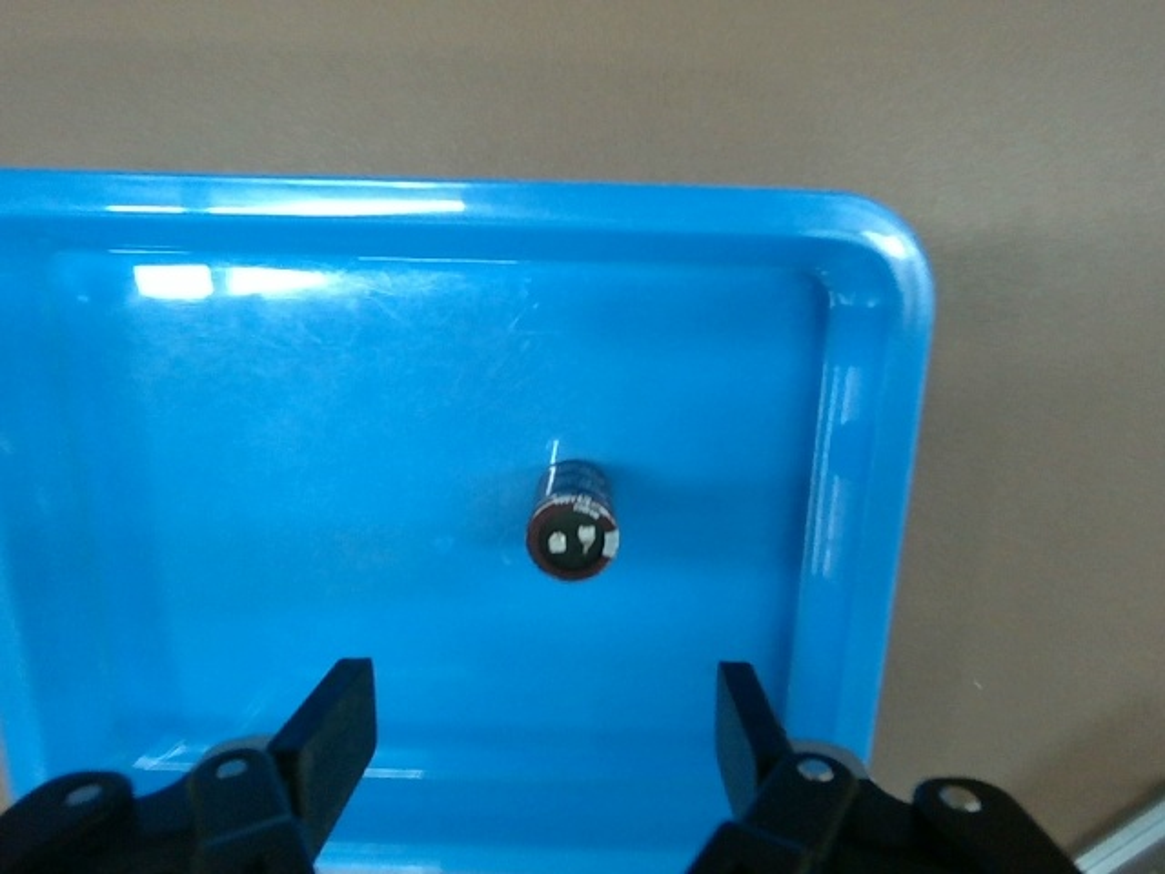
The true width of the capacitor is 2.8 centimeters.
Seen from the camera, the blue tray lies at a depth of 26.4 centimeters.
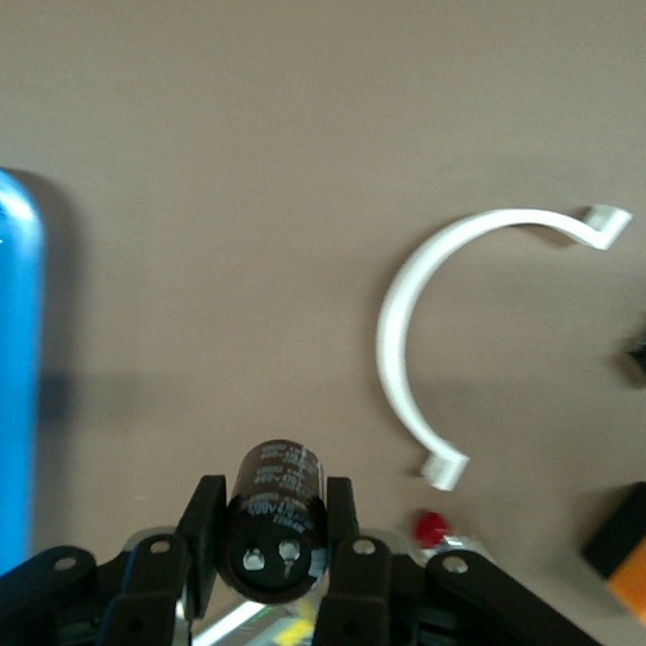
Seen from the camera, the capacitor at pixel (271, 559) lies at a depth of 13.5 centimeters.
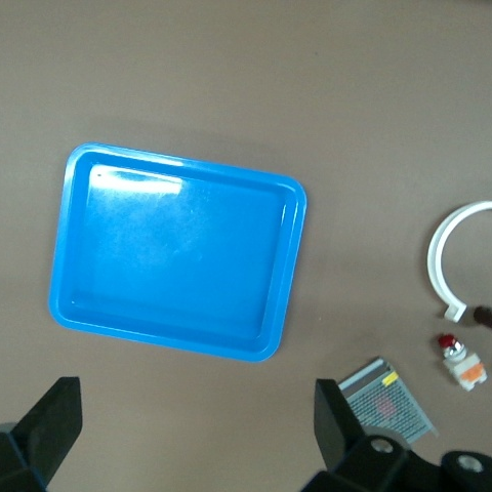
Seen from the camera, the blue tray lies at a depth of 57.8 centimeters.
